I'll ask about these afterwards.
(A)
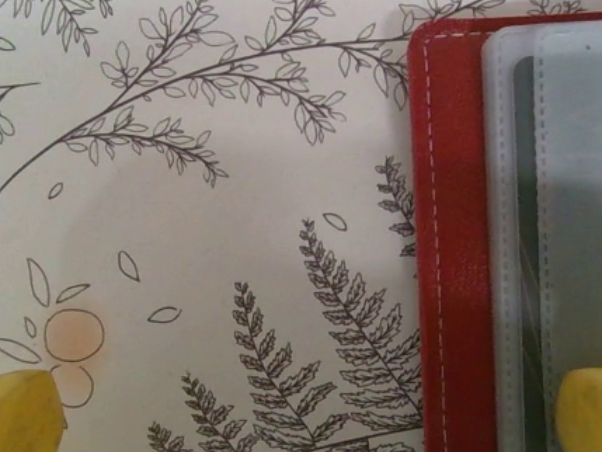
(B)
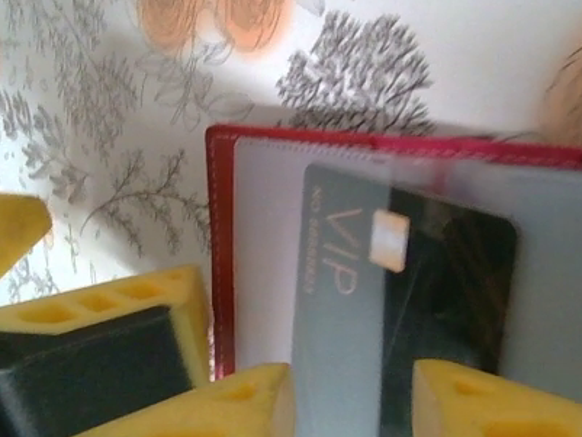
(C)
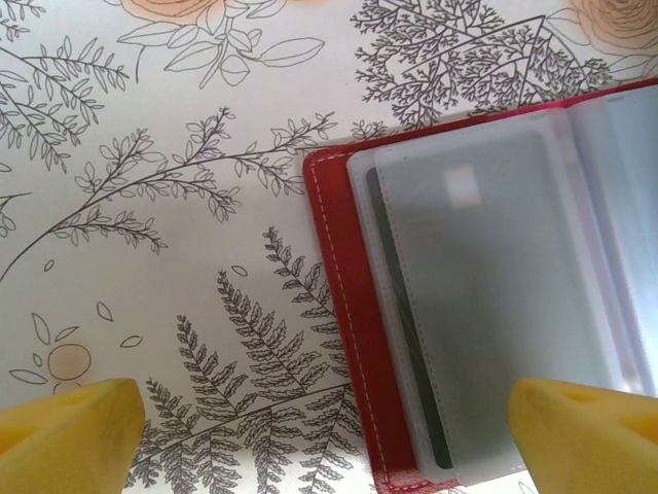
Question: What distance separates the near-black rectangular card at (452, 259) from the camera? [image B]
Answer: 10.6 cm

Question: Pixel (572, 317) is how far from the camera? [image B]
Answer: 9.0 cm

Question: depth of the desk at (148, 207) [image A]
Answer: 11.2 cm

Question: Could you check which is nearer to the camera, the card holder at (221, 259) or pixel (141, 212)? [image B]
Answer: the card holder at (221, 259)

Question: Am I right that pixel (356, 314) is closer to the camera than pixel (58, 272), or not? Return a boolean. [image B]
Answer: true

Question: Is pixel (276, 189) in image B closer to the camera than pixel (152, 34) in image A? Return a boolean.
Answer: false

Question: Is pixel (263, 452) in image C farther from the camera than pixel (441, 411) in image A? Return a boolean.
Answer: true

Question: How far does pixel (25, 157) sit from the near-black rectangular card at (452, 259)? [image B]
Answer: 24.0 cm

